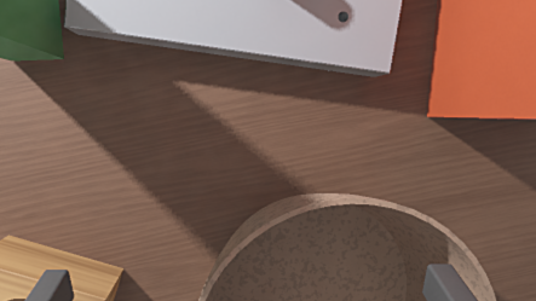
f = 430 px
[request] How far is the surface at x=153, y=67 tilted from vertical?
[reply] Around 90°.
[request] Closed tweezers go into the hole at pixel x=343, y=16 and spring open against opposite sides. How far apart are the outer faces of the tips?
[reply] Around 0.2 inches.
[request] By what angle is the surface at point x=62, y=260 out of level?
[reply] Around 90°.
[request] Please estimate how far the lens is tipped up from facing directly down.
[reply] Around 9°.
